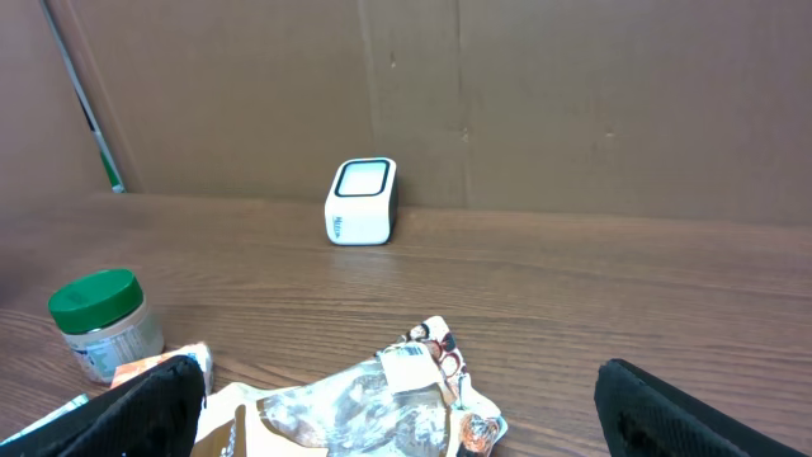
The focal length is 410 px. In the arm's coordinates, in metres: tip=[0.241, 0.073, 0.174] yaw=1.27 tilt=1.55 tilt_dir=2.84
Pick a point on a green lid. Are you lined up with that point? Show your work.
Green lid: pixel (103, 296)
Spot straight below the gripper: below the picture
Offset right in the picture ≈ -0.268 m
Offset up in the picture ≈ 0.215 m
Picture right, in the arm's axes = (cos(yaw), sin(yaw)) = (cos(1.27), sin(1.27)) = (0.296, 0.955)
Picture up, in the arm's axes = (-sin(yaw), cos(yaw)) = (-0.955, 0.296)
Move = offset right × picture right + offset up × picture up = -0.268 × (0.296, 0.955) + 0.215 × (-0.955, 0.296) = (-0.285, -0.192) m
New position = tip + move = (0.241, 0.073) + (-0.285, -0.192) = (-0.044, -0.119) m
Length of the move = √((-0.285)² + (-0.192)²) = 0.344 m
Lined up (within 0.02 m)? 0.344 ≥ 0.02, so no
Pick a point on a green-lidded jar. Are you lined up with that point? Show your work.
Green-lidded jar: pixel (105, 321)
Spot straight below the gripper: below the picture
Offset right in the picture ≈ -0.264 m
Offset up in the picture ≈ 0.203 m
Picture right, in the arm's axes = (cos(yaw), sin(yaw)) = (cos(1.27), sin(1.27)) = (0.296, 0.955)
Picture up, in the arm's axes = (-sin(yaw), cos(yaw)) = (-0.955, 0.296)
Move = offset right × picture right + offset up × picture up = -0.264 × (0.296, 0.955) + 0.203 × (-0.955, 0.296) = (-0.272, -0.192) m
New position = tip + move = (0.241, 0.073) + (-0.272, -0.192) = (-0.031, -0.119) m
Length of the move = √((-0.272)² + (-0.192)²) = 0.333 m
Lined up (within 0.02 m)? 0.333 ≥ 0.02, so no
